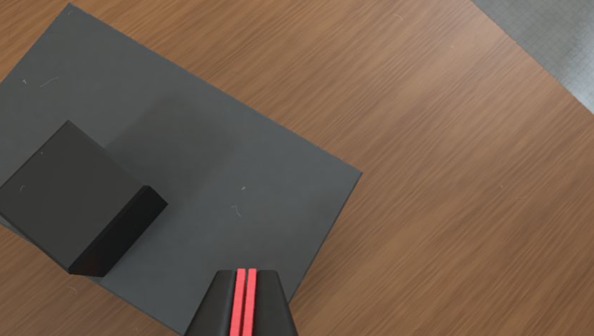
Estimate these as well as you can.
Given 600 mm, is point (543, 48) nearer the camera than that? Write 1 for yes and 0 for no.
0

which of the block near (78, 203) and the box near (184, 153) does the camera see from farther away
the box

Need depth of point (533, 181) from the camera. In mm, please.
about 272 mm

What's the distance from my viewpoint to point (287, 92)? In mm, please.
about 274 mm

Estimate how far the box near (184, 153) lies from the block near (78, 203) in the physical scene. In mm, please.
about 48 mm

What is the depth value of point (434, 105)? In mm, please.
about 279 mm

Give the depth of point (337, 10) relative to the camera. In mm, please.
about 290 mm

